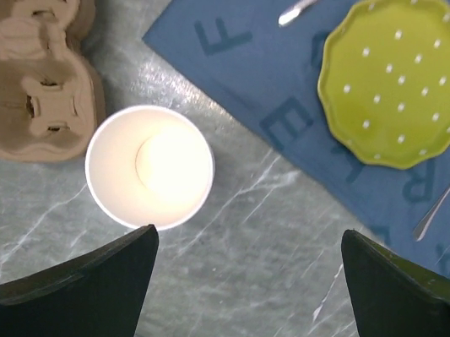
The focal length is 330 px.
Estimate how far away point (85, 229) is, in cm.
38.7
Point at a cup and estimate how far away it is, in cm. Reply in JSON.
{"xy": [149, 166], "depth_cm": 31.3}
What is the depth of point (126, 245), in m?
0.118
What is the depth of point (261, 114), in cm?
38.3
